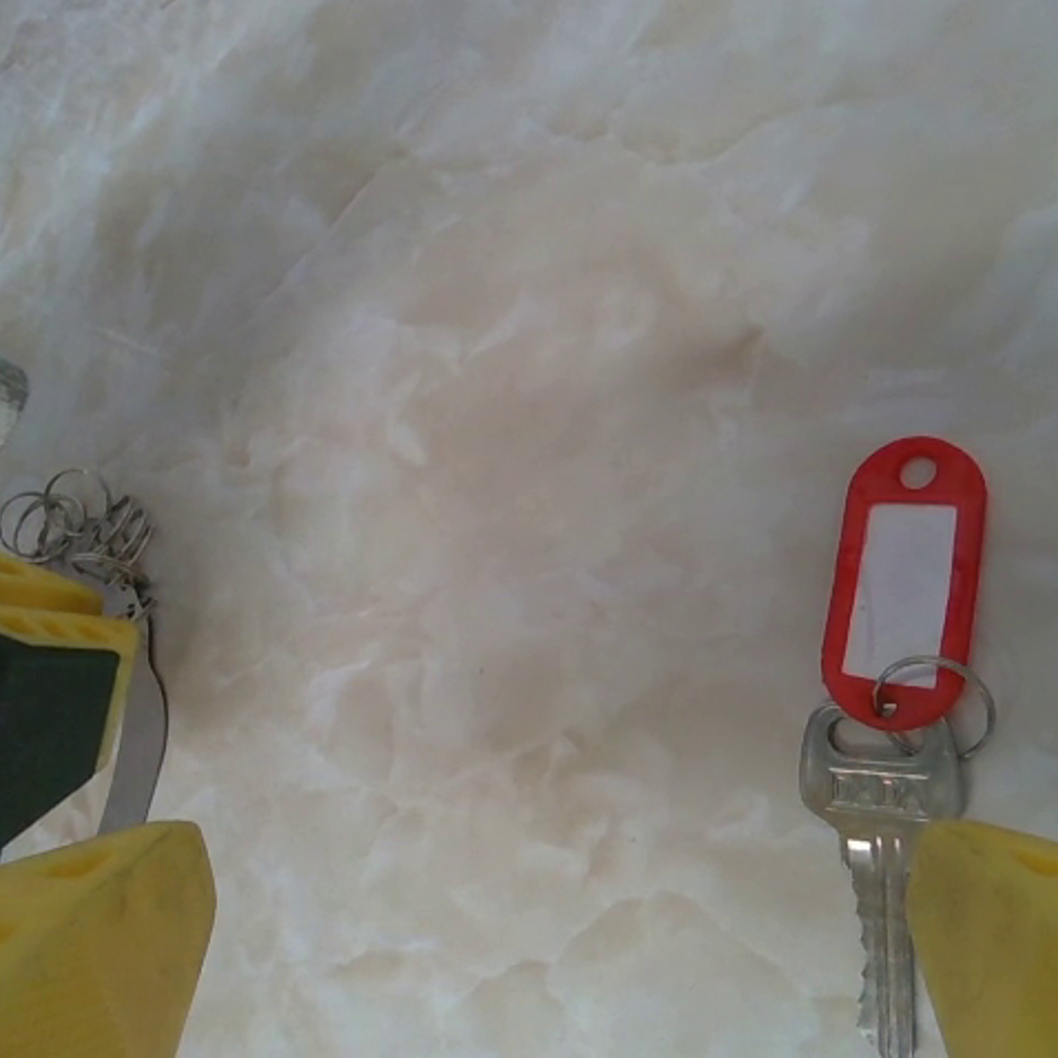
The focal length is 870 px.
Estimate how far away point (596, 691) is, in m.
0.172
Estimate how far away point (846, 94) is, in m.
0.169
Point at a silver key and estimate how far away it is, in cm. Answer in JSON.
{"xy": [877, 802], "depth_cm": 13.8}
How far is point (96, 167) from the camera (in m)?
0.355
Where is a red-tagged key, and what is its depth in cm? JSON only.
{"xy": [917, 499], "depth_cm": 14.5}
